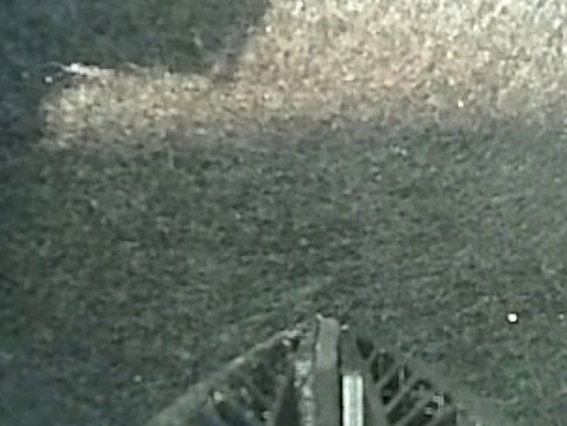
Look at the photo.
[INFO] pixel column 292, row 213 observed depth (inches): 5.1
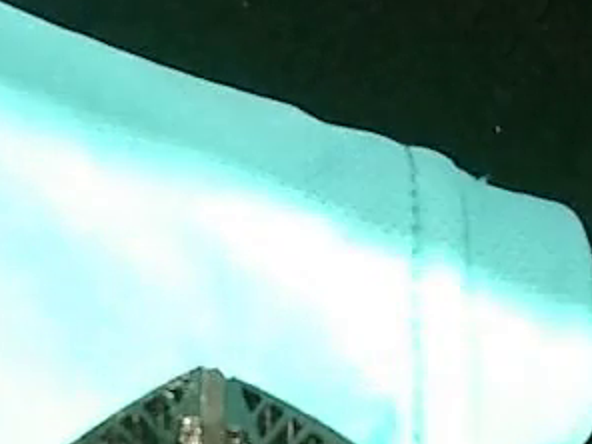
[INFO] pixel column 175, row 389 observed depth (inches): 5.0
